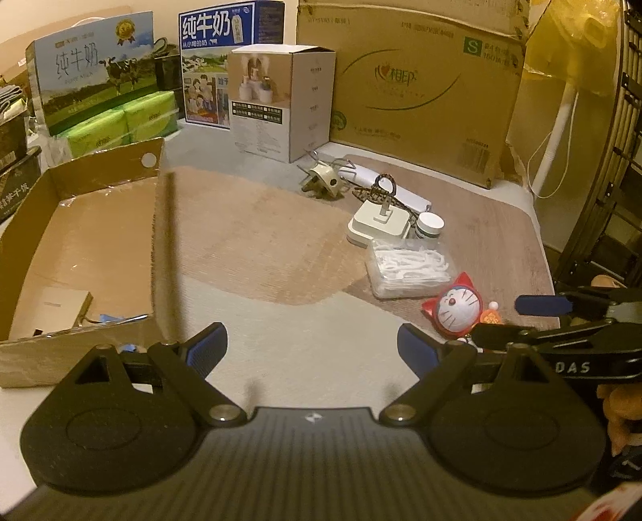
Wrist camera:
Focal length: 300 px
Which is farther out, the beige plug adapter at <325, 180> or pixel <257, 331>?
the beige plug adapter at <325, 180>
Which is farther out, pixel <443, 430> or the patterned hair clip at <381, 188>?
the patterned hair clip at <381, 188>
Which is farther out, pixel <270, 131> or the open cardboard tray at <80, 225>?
pixel <270, 131>
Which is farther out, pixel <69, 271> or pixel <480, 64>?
pixel <480, 64>
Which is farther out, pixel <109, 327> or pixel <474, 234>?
pixel <474, 234>
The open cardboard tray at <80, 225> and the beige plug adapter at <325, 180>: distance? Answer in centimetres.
34.1 centimetres
